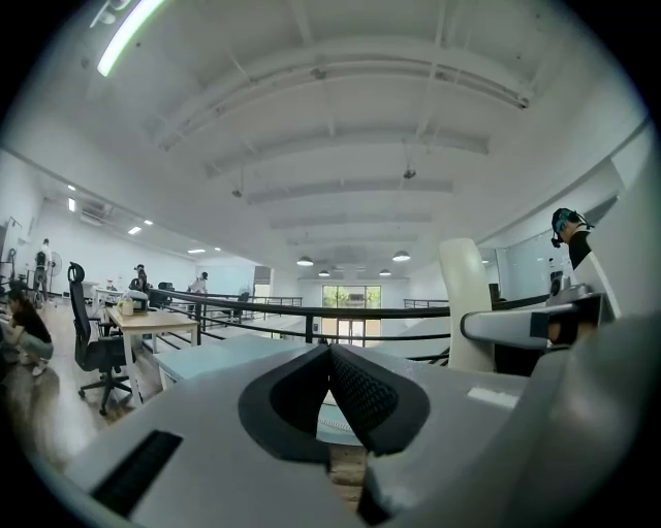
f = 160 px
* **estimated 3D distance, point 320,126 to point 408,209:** 3.50 m
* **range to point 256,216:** 4.75 m
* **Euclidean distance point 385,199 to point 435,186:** 1.38 m
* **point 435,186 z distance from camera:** 3.31 m
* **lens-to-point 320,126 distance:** 2.15 m
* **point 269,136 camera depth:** 2.26 m
